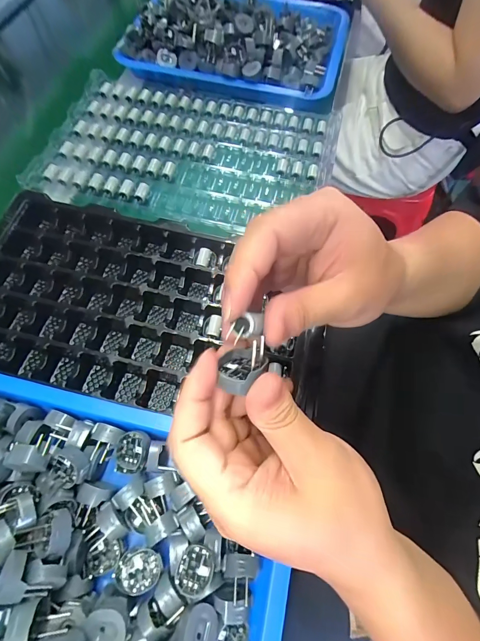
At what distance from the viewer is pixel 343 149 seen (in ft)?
2.273

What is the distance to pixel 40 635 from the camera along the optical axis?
0.201 metres

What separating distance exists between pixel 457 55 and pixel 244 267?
635 millimetres

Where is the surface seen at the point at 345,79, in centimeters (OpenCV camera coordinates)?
(25.3, -57.5, 76.3)

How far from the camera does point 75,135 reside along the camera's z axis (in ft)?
1.396

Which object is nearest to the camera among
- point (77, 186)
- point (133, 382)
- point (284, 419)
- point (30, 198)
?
point (284, 419)

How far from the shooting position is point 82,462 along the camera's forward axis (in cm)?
25.0

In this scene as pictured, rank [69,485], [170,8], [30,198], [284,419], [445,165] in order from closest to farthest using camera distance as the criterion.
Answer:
[284,419]
[69,485]
[30,198]
[170,8]
[445,165]

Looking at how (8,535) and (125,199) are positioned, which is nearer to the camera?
(8,535)

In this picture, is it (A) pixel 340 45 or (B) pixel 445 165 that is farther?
(B) pixel 445 165

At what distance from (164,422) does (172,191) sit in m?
0.278

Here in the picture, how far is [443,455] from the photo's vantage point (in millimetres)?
263

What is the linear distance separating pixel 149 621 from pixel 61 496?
10.5 centimetres

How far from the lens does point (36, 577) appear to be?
0.200 meters

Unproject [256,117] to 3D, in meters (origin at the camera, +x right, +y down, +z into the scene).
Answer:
(0.023, -0.281, 0.443)

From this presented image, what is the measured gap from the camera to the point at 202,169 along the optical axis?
409mm

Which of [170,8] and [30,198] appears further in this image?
[170,8]

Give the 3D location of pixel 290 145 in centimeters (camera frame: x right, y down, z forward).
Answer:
(6.7, -23.4, 42.6)

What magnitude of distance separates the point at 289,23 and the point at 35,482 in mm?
636

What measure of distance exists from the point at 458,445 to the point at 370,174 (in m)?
0.623

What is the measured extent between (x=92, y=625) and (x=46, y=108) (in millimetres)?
1642

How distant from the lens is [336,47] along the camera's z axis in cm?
54.0

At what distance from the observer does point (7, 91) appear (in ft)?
3.745
